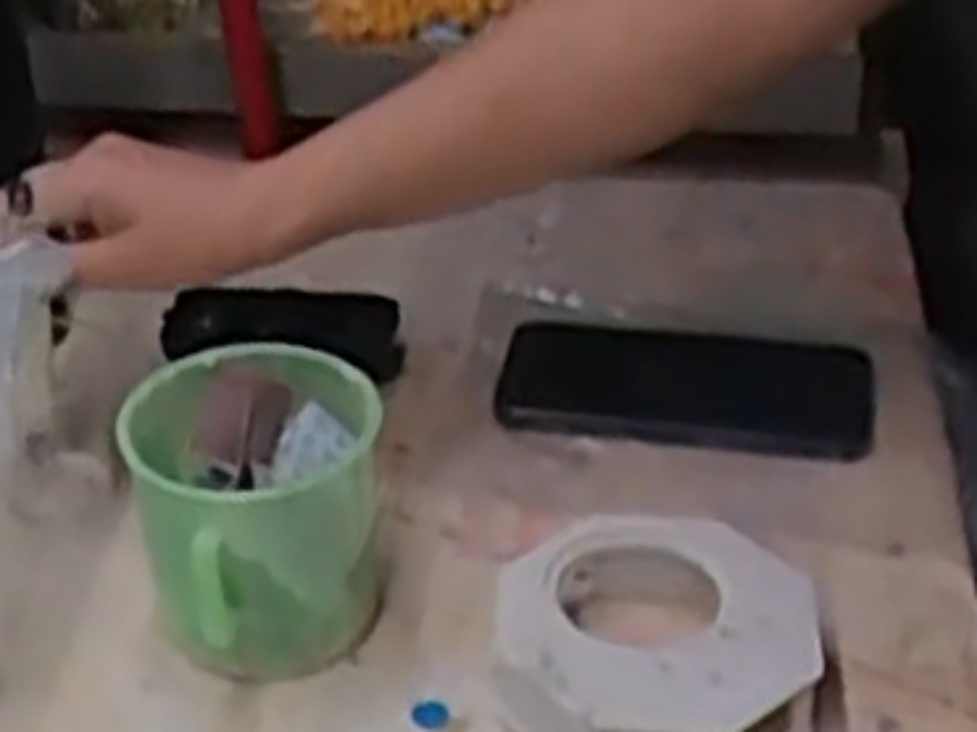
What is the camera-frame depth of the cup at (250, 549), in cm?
71.2
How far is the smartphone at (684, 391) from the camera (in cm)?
84.2
